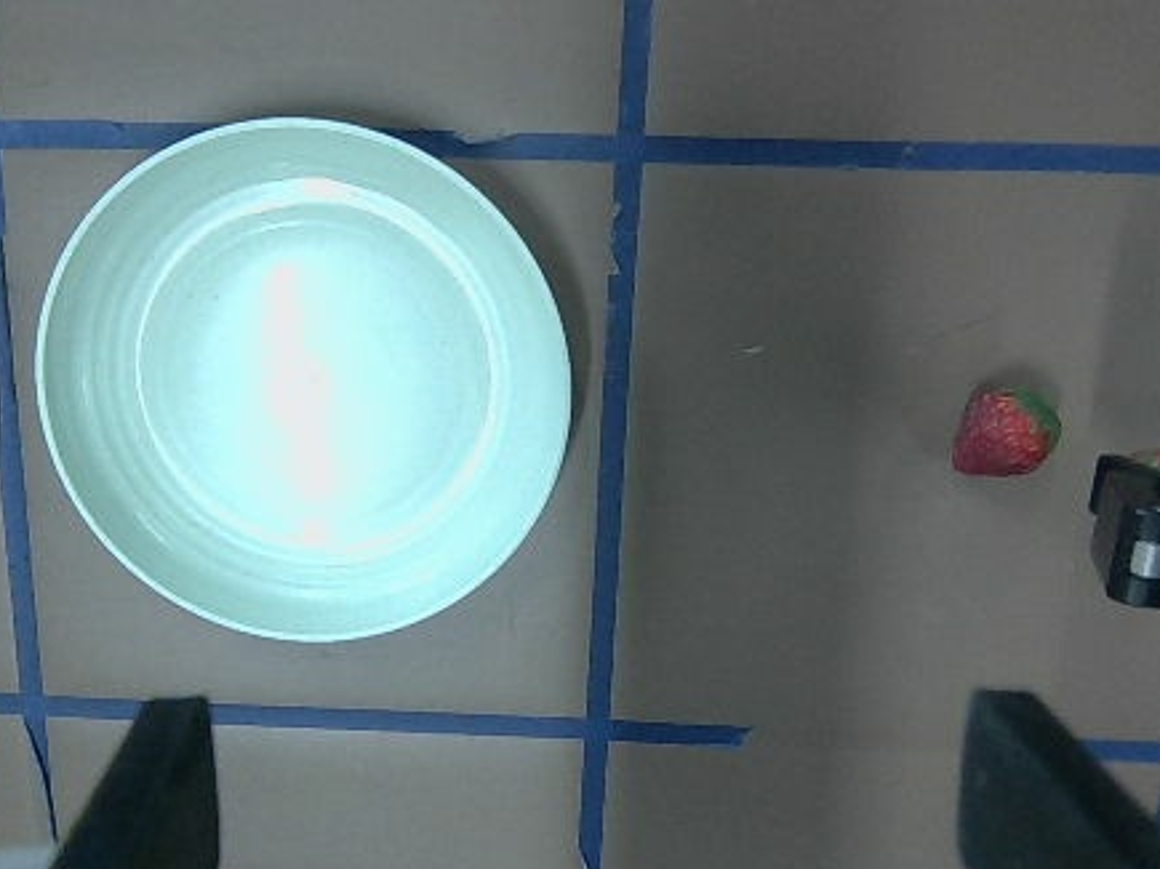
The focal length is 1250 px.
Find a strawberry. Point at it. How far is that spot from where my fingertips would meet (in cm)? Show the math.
Where the fingertips would meet: pixel (586, 724), depth ≈ 15.9 cm
Strawberry: pixel (1012, 427), depth ≈ 44.4 cm
Ahead = object depth - fingertip depth = 44.4 - 15.9 = 28.5 cm
Right of the fingertips ≈ 17.2 cm
Down from the fingertips ≈ -3.7 cm
Total distance = √(ahead² + right² + down²) = √(28.5² + 17.2² + (-3.7)²) = 33.5 cm
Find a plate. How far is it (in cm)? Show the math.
Position in the image: (305, 358)
Edges: (38, 381), (569, 381)
Apparent span = 569 - 38 = 531 px
Physical span ≈ 19.7 cm
Distance from the camera = focal length × physical span / apparent span = 1250 × 19.7 / 531 = 46.4 cm
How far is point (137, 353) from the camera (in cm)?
47.2
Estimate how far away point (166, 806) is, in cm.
12.3
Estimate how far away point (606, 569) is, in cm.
49.6
